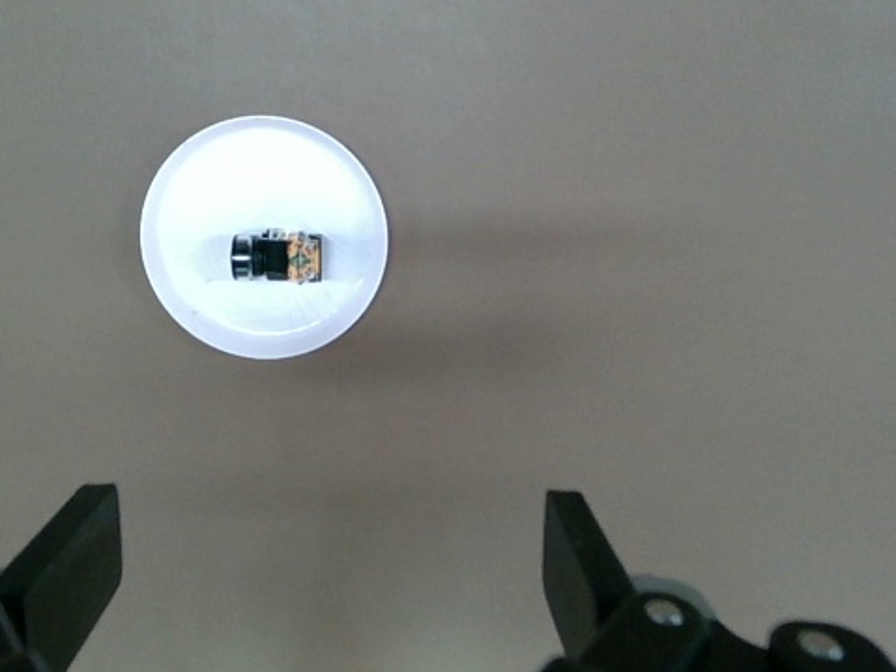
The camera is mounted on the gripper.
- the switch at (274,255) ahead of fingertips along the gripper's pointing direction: 37 centimeters.
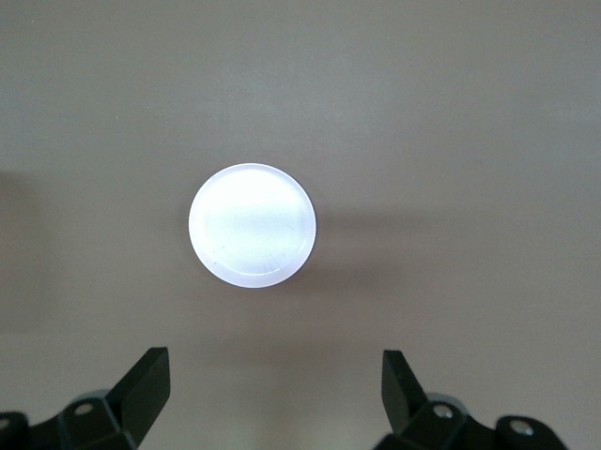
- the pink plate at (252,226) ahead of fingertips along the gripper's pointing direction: 39 centimeters.
